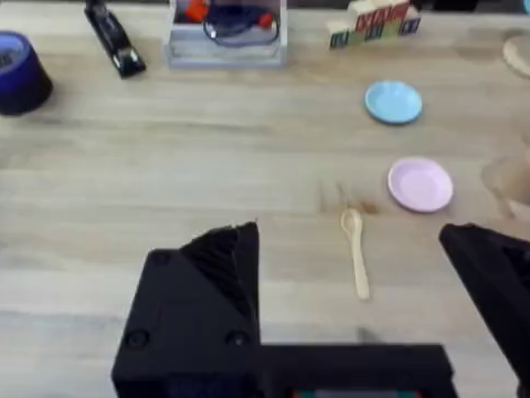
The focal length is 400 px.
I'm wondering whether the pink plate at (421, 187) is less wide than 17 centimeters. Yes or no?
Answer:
Yes.
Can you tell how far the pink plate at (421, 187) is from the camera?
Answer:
50.3 centimeters.
